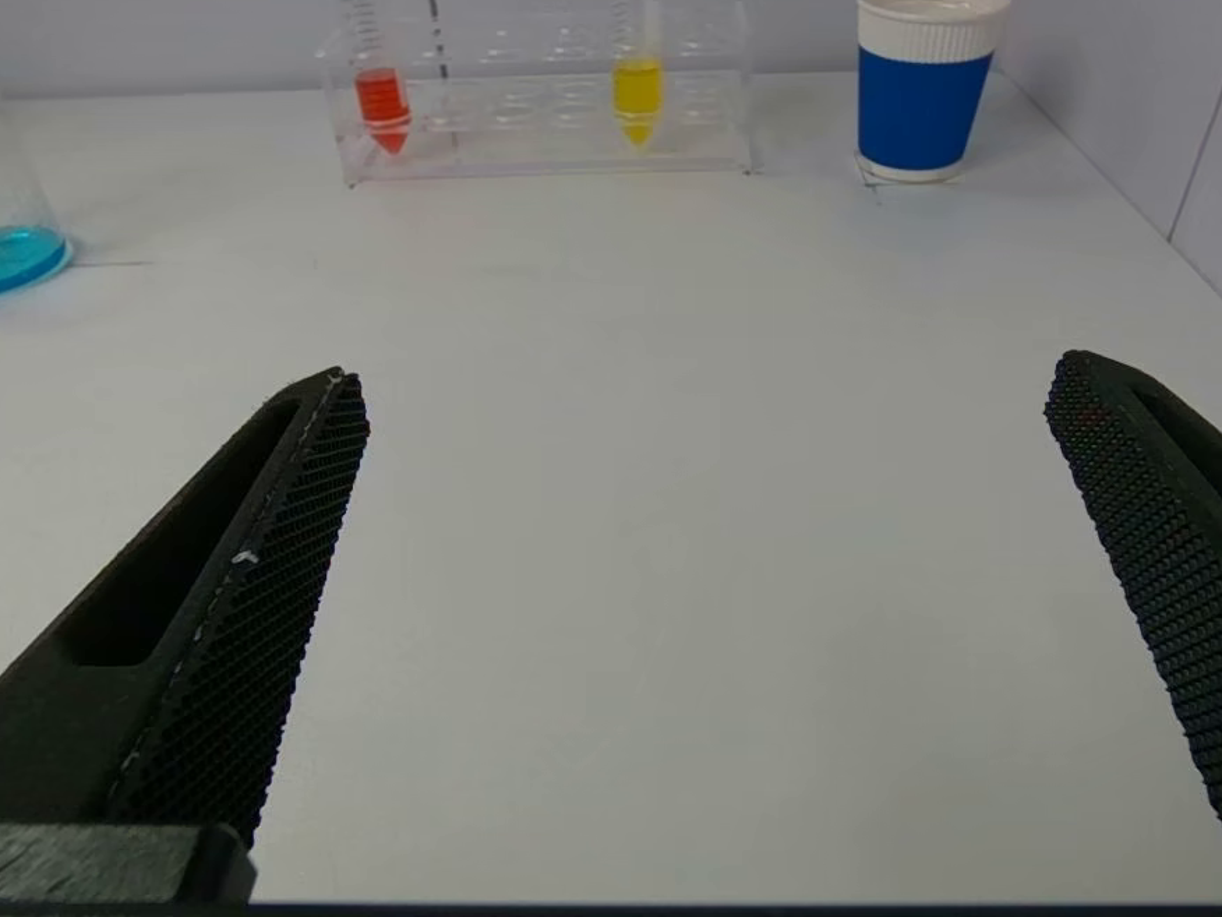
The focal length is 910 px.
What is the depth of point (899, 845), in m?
0.214
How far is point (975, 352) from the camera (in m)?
0.373
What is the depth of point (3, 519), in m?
0.314
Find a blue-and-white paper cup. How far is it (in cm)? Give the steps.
Position in the image: (931, 18)
Edge pixels: (858, 79), (984, 79)
Span in pixels = 984 − 858 = 126 px
True span ≈ 6.3 cm
Distance from the camera = focal length × true span / span in pixels = 910 × 6.3 / 126 = 45.5 cm
